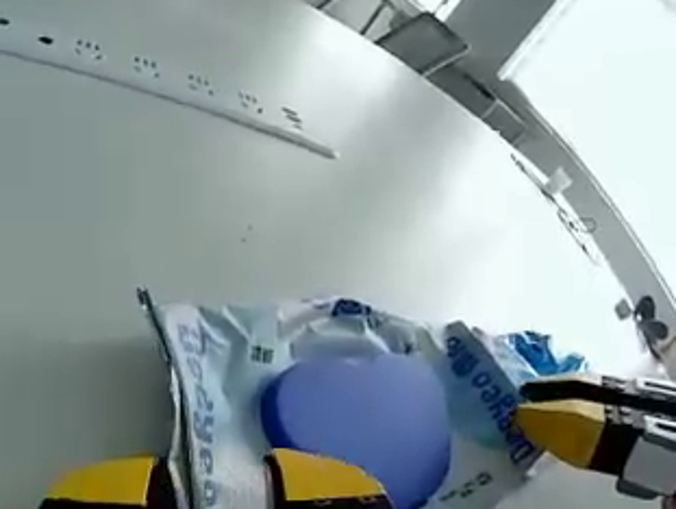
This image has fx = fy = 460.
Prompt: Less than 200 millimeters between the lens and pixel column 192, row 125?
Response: No

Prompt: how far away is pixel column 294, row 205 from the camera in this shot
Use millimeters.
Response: 275

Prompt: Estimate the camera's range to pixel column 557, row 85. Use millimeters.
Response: 2311

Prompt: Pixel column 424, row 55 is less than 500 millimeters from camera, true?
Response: No

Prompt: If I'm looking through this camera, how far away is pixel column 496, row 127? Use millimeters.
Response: 2272

